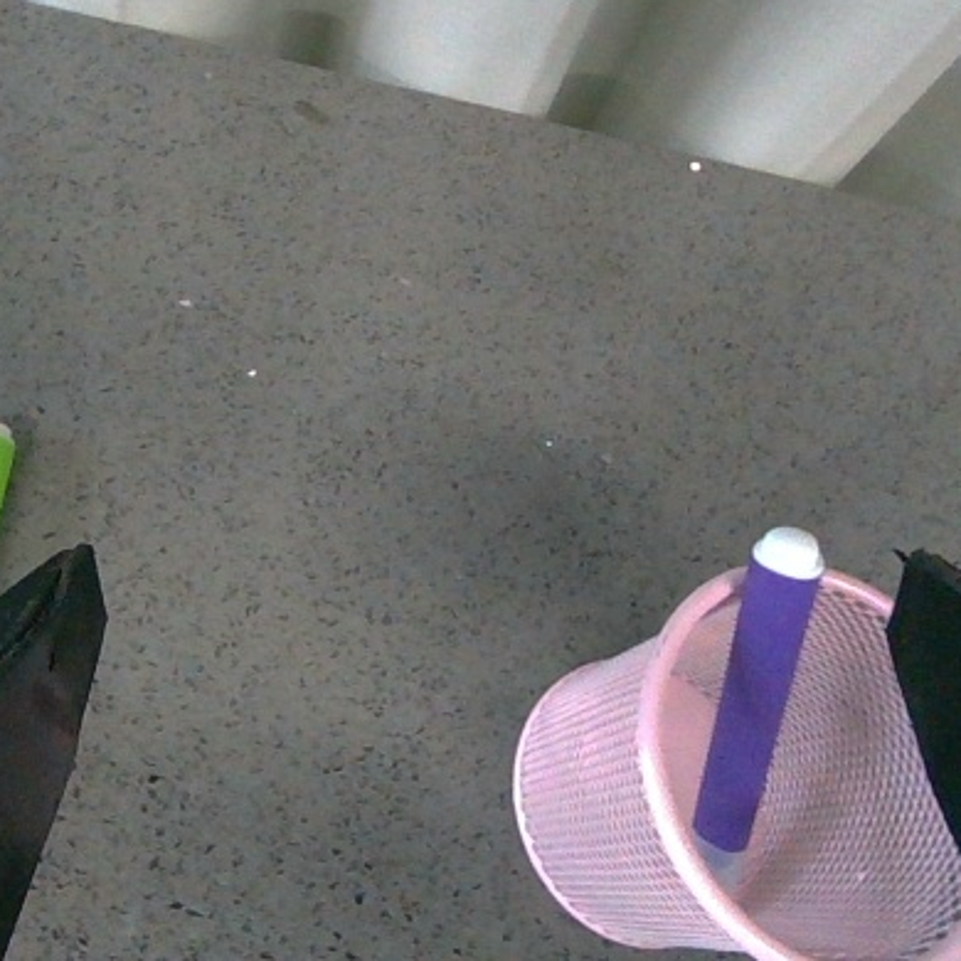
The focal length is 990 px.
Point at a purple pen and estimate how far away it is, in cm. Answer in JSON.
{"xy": [752, 710], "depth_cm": 22.6}
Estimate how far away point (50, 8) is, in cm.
40.1
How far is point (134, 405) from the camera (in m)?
0.322
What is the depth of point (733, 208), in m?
0.436
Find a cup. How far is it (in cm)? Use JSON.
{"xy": [600, 816], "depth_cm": 23.1}
